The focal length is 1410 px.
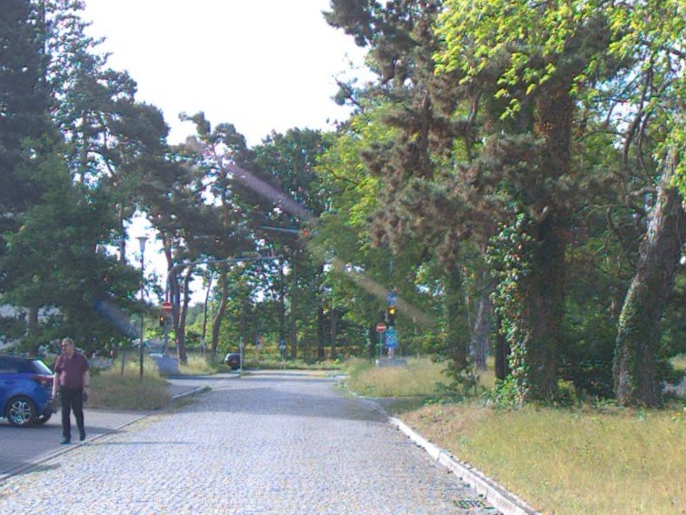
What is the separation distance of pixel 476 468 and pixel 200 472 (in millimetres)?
3684

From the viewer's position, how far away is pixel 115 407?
3931cm

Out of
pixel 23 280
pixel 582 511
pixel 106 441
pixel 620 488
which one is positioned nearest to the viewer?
pixel 582 511

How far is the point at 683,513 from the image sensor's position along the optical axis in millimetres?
11766

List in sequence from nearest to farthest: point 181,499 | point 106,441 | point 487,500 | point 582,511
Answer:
point 582,511 < point 181,499 < point 487,500 < point 106,441

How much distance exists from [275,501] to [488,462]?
13.9ft

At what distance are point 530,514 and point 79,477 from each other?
6.65 m

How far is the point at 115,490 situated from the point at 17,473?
3629 mm

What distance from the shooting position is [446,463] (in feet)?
70.1

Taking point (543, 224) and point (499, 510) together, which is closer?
point (499, 510)

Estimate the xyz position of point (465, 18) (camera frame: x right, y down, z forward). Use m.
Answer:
(1.28, -2.38, 15.00)

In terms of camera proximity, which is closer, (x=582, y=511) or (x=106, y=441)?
(x=582, y=511)

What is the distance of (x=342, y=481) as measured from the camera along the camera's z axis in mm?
17482

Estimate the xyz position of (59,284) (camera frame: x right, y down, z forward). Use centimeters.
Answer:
(-834, 76, 4136)

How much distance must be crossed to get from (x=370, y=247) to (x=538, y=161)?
33.8 ft

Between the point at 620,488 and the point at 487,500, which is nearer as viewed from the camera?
the point at 620,488

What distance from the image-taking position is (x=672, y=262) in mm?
28319

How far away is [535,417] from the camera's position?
21782 mm

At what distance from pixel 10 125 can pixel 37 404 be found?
838 inches

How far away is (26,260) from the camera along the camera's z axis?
137 ft

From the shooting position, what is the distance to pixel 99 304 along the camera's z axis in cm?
4118

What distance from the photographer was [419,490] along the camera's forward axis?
16.7 meters

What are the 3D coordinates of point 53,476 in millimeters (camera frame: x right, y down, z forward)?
(-3717, 2683, 17906)
